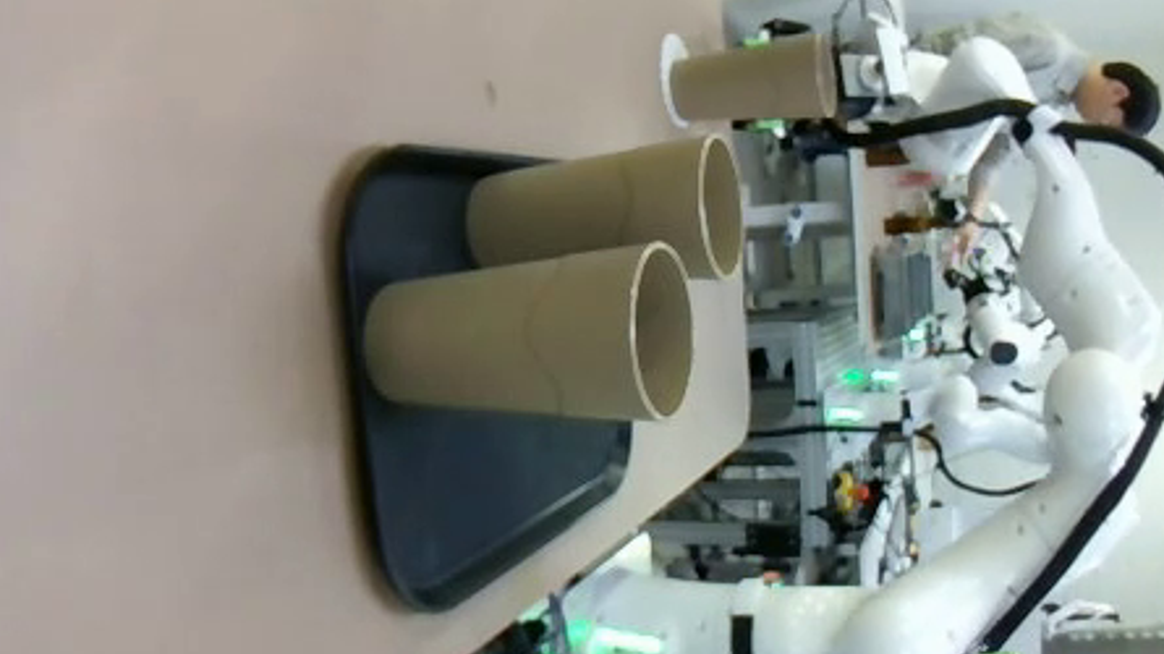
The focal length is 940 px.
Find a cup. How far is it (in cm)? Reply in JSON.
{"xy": [673, 194], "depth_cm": 51.6}
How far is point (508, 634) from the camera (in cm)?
85.0
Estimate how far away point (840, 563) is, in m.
2.651
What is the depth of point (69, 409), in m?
0.311
